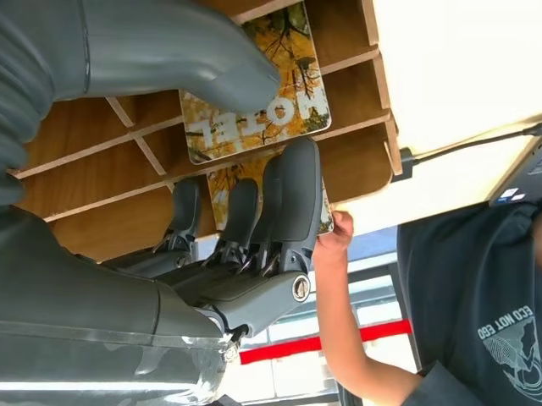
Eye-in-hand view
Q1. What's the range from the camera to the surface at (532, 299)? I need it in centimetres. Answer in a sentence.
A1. The camera depth at the surface at (532, 299) is 61.6 centimeters.

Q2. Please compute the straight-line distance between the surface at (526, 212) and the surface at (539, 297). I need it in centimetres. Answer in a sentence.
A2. In the real scene, the surface at (526, 212) and the surface at (539, 297) are separated by 15.6 centimeters, point to point.

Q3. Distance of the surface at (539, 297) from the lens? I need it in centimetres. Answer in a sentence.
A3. The range from the camera to the surface at (539, 297) is 61.8 centimeters.

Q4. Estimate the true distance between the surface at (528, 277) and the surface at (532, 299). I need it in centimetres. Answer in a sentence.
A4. In the real scene, the surface at (528, 277) and the surface at (532, 299) are separated by 3.9 centimeters, point to point.

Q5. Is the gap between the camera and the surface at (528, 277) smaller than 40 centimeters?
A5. no

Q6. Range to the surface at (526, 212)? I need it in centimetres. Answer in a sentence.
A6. From the look of it, the surface at (526, 212) is 67.5 centimeters from the camera.

